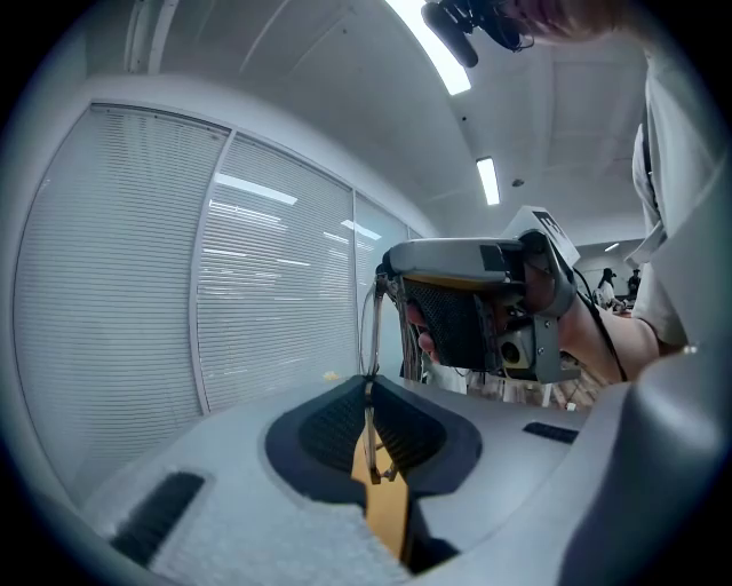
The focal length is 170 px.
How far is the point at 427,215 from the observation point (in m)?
2.954

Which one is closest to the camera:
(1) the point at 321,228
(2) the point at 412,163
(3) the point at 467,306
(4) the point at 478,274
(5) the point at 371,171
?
(4) the point at 478,274

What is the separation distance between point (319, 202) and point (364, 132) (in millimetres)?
1400

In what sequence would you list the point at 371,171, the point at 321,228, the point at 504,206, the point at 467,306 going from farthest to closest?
the point at 504,206
the point at 371,171
the point at 321,228
the point at 467,306

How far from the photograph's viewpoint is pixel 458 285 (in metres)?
0.110

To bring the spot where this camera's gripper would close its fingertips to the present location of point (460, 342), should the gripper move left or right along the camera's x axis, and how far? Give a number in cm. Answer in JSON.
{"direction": "right", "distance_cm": 6.7}

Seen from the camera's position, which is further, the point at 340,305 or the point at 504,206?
the point at 504,206

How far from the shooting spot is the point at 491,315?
4.48 inches

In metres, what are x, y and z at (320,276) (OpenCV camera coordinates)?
(-0.313, -0.102, 1.141)

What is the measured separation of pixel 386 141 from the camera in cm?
183.8

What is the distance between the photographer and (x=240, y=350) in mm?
726

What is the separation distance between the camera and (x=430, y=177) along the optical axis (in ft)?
8.179

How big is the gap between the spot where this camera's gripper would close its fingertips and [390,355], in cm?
170.5

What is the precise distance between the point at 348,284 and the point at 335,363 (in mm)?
597

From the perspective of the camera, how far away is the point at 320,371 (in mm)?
1066

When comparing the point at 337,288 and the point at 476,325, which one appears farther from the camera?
the point at 337,288

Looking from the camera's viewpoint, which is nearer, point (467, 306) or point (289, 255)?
point (467, 306)

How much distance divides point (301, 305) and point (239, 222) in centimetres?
58.5

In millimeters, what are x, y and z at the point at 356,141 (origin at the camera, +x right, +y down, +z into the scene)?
(-121, -1675, 1564)

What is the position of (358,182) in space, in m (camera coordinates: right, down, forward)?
(-0.084, -1.078, 1.540)

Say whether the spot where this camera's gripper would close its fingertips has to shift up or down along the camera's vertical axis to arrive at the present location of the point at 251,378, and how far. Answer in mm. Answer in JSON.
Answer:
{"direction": "down", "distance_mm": 398}

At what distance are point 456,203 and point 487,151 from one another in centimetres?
125.9

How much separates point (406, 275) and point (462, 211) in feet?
13.865

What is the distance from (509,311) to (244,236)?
3.464 feet

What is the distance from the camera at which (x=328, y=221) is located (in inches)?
48.15

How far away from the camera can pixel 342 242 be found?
131.6cm

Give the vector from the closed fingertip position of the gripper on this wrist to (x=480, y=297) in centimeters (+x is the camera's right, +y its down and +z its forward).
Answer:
(7.6, -4.9, 0.4)
